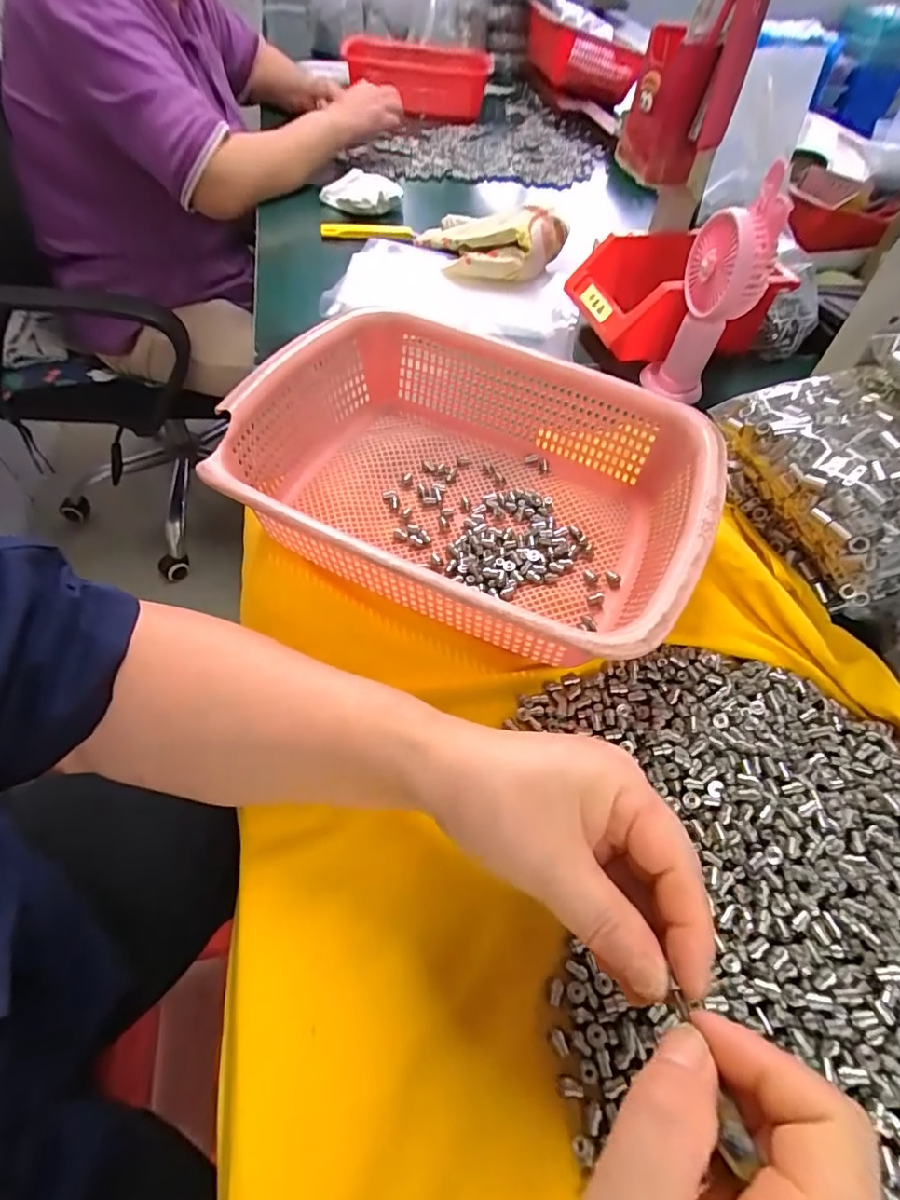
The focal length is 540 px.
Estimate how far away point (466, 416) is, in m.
0.323
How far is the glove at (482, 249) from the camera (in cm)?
61.6
